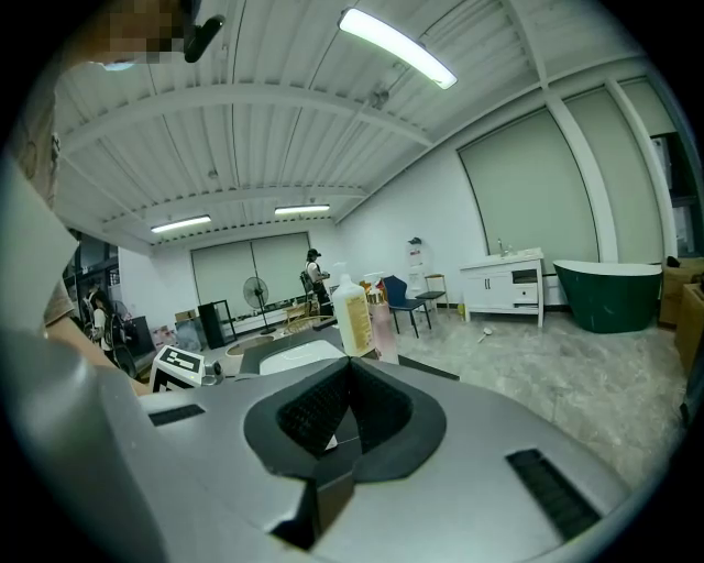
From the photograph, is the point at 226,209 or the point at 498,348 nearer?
the point at 498,348

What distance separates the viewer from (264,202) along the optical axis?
10.647ft

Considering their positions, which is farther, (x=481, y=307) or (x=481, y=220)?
(x=481, y=220)

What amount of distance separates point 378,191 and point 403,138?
146.7 centimetres

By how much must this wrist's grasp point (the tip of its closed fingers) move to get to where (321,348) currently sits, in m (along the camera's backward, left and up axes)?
(-0.571, 0.121, -0.249)

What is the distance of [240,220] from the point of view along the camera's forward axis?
3659 mm

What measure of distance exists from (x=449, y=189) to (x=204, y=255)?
18.791 ft

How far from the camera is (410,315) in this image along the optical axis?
2200mm

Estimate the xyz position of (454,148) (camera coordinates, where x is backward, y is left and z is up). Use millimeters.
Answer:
(-2032, -1675, 2097)

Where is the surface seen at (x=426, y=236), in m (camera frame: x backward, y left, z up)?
(-2.868, -1.376, 0.759)

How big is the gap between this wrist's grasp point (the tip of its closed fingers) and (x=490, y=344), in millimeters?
2044

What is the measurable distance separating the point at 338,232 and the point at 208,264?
3.91 m

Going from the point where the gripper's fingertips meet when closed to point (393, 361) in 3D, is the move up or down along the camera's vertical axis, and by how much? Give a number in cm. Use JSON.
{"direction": "down", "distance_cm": 15.3}

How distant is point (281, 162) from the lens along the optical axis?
217.3cm

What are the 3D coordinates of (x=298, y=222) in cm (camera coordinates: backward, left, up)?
(-474.0, 159.2, 166.9)

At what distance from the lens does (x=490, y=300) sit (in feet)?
5.66

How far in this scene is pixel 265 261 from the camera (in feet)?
13.98

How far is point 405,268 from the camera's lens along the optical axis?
133.55 inches

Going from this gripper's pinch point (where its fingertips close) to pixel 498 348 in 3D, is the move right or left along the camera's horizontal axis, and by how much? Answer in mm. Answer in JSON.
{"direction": "right", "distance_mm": 1479}

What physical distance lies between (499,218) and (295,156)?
3.17 m

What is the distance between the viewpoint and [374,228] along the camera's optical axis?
12.907 ft

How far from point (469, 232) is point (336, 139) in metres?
2.45

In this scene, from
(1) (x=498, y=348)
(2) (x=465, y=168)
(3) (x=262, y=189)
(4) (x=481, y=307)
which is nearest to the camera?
(1) (x=498, y=348)

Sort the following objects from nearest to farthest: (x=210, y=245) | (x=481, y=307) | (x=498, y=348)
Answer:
(x=498, y=348) → (x=481, y=307) → (x=210, y=245)

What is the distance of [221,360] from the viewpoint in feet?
7.96

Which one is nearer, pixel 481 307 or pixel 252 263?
pixel 481 307

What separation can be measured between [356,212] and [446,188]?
2.47 meters
